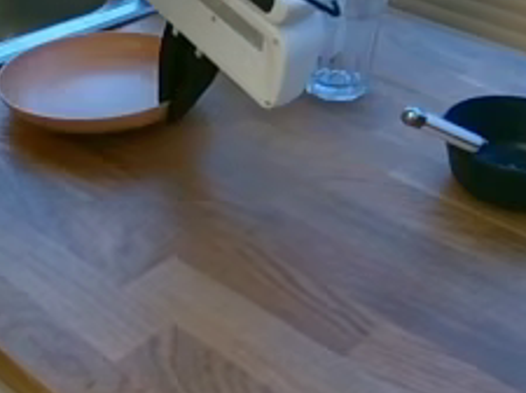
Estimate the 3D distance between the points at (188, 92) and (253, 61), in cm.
9.3
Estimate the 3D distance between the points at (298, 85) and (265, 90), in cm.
2.4
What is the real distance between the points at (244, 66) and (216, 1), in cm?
5.2
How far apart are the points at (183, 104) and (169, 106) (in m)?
0.017
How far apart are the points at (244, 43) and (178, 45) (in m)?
0.081
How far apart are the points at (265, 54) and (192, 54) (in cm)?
8.5
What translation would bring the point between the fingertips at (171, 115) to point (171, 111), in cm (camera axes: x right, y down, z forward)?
0.0, -0.3, -1.9
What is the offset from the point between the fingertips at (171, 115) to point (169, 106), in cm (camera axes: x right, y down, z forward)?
-0.2, -0.7, -1.9
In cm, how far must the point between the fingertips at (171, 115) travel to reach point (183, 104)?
3.4
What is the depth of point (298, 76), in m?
0.653
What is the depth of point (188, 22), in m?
0.703
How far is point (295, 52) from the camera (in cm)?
63.5
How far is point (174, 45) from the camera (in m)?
0.737
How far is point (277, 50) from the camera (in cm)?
63.6
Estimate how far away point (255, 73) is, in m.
0.669
